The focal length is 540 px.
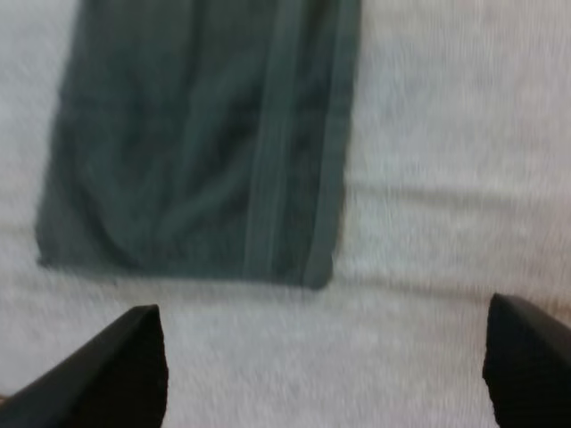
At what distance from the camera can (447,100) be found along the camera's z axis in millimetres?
415

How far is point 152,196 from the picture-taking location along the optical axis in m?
0.473

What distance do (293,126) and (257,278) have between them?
0.420ft

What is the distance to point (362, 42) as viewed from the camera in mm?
436

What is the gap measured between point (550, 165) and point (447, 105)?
0.282ft

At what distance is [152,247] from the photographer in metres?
0.463

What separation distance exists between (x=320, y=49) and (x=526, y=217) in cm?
20.6

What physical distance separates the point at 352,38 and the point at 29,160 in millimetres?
314

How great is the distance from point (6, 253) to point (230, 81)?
0.846 feet

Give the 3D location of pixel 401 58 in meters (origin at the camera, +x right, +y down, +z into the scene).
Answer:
(0.086, -0.130, 0.433)

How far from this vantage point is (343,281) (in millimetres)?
411

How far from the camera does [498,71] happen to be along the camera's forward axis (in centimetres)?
40.7

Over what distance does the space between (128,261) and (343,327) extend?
0.194 metres

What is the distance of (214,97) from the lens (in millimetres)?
475

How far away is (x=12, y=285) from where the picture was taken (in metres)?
0.493

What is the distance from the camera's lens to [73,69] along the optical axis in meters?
0.511

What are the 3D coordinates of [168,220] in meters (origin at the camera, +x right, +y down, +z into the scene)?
(-0.106, -0.001, 0.464)

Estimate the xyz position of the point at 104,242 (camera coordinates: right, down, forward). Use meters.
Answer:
(-0.162, 0.018, 0.474)
